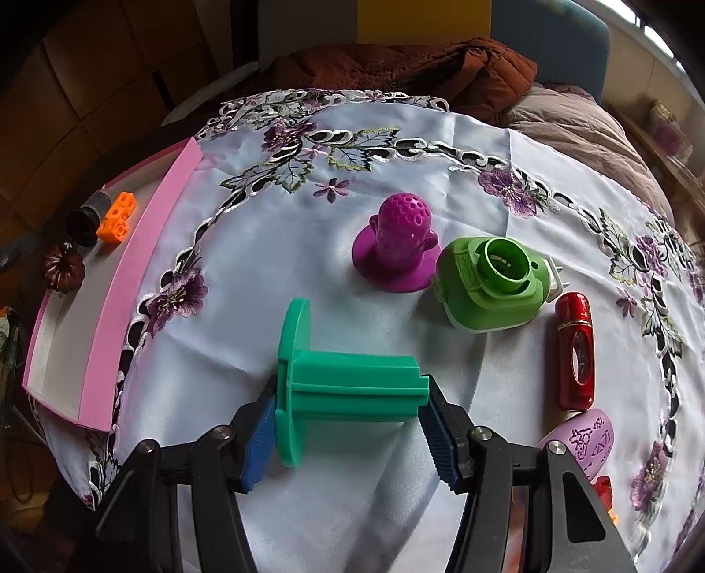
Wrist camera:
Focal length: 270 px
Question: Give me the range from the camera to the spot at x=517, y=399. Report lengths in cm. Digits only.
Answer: 12.2

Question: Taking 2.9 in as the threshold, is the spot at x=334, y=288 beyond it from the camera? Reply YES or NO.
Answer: YES

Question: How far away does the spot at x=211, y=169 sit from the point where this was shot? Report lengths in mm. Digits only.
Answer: 231

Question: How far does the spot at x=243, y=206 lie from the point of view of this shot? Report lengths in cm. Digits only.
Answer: 19.2

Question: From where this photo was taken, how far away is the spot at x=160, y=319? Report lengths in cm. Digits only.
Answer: 15.3

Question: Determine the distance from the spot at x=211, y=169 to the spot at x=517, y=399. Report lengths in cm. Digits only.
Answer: 32.8

